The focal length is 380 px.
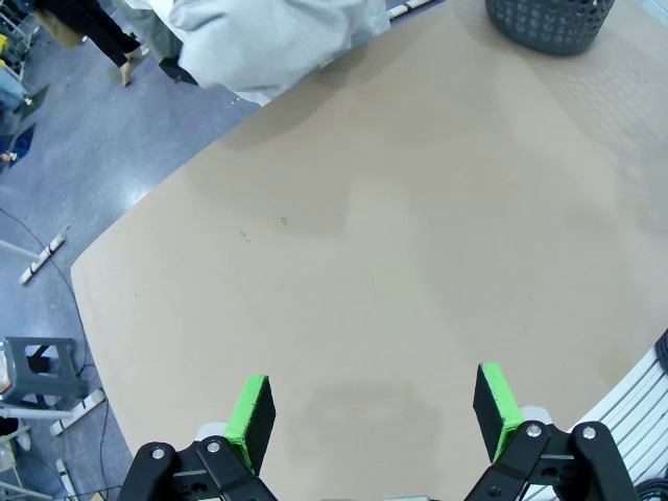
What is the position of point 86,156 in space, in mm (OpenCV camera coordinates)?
(-1477, -595, 1873)

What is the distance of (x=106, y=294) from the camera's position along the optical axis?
514 millimetres

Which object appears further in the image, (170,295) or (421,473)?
(170,295)

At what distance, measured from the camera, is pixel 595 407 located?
326 mm

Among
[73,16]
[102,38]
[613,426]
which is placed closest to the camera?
[613,426]

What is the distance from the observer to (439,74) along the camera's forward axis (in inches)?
18.97

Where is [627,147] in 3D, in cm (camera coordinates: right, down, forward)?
(40.5, -14.8, 38.9)

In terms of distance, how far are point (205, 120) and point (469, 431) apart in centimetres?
176.1

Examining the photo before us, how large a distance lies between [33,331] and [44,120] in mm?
1645

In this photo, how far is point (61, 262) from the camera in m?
1.70

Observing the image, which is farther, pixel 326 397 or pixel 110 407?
pixel 110 407

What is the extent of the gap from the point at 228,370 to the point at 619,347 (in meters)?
0.47

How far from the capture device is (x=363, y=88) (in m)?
0.50

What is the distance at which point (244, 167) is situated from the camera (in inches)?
20.11

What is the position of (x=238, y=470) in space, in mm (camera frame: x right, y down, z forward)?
(-25, 58, 89)

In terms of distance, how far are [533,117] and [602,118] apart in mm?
112

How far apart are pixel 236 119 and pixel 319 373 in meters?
1.52

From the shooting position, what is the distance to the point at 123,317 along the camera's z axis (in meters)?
0.50

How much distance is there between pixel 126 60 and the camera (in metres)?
1.87

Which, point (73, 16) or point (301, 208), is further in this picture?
point (73, 16)

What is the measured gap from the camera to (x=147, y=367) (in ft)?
1.53

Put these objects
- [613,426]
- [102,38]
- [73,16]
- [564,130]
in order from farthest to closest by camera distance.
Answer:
1. [102,38]
2. [73,16]
3. [564,130]
4. [613,426]

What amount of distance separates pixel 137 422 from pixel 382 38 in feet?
2.24
